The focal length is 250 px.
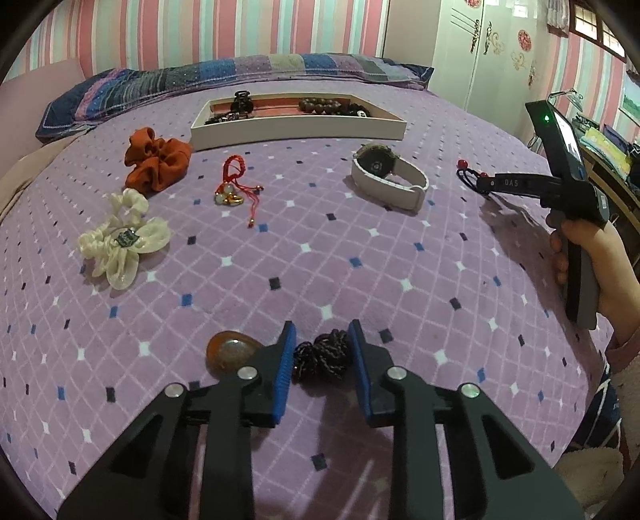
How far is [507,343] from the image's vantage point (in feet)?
0.417

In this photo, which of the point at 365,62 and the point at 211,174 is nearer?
the point at 211,174

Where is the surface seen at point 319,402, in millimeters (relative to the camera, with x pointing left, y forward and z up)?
(0, 105, -67)

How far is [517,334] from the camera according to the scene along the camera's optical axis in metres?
0.131

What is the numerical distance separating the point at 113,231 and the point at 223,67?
3.566ft

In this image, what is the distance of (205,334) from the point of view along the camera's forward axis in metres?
0.117

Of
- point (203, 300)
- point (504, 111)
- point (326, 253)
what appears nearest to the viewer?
point (203, 300)

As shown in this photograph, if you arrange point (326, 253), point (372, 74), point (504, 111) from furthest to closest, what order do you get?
point (504, 111) > point (372, 74) > point (326, 253)

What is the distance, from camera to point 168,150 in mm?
208

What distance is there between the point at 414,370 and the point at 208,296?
0.397ft

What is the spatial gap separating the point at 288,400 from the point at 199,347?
5.3 cm

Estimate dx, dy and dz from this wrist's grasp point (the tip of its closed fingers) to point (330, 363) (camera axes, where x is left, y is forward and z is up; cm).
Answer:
(-0.5, -2.2, -1.2)

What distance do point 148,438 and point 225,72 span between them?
1.221 m

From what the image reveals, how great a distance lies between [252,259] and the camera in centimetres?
15.4

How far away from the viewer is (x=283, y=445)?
90mm

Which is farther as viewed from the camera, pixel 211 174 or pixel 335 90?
pixel 335 90

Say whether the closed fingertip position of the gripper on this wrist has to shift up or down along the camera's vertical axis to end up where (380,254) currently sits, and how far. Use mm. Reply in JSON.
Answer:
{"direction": "up", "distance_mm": 40}

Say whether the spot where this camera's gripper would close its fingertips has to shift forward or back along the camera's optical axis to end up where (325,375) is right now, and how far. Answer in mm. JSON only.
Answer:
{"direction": "back", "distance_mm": 20}

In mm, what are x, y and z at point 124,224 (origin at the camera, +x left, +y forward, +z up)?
(169, 161, 33)

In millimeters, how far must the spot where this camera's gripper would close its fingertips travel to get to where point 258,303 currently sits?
37

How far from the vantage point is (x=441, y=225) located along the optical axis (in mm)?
196

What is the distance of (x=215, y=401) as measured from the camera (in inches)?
2.42

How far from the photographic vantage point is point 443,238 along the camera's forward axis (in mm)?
184

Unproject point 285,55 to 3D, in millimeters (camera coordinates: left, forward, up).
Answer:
(172, 872, 1001)

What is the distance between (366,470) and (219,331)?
102 mm

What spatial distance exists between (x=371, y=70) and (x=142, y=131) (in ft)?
4.395

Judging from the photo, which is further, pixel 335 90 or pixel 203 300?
pixel 335 90
